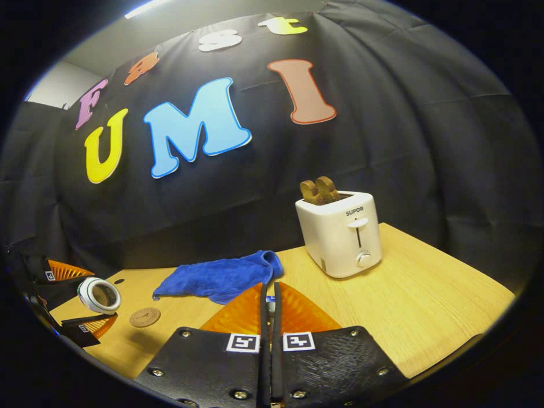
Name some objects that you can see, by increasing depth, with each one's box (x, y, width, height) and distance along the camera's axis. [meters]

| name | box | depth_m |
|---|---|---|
| round wooden coaster | [130, 308, 30, 20] | 0.286 |
| white toaster | [295, 190, 87, 88] | 0.299 |
| blue towel | [152, 250, 132, 55] | 0.400 |
| blue letter M | [144, 77, 107, 102] | 0.508 |

